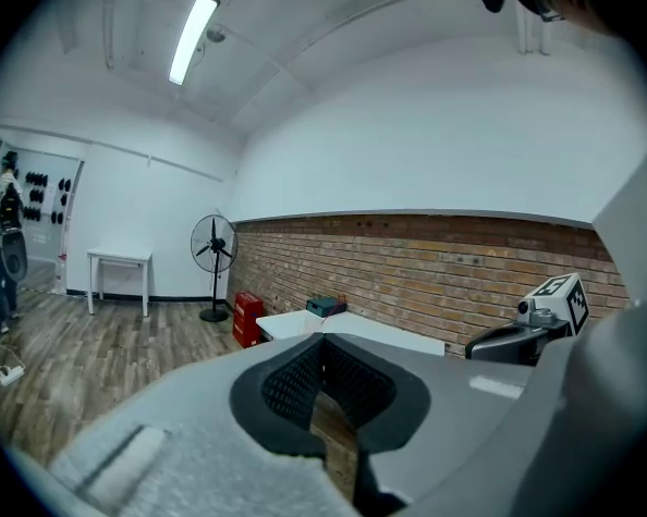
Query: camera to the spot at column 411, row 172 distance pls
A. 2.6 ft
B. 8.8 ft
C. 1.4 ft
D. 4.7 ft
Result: A
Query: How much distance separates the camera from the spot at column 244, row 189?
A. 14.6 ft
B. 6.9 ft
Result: B
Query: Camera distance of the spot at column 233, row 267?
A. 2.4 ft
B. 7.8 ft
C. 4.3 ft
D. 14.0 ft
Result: B
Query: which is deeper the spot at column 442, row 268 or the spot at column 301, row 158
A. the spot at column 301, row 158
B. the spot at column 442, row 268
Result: A
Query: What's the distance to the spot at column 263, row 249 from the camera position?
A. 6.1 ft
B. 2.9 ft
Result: A
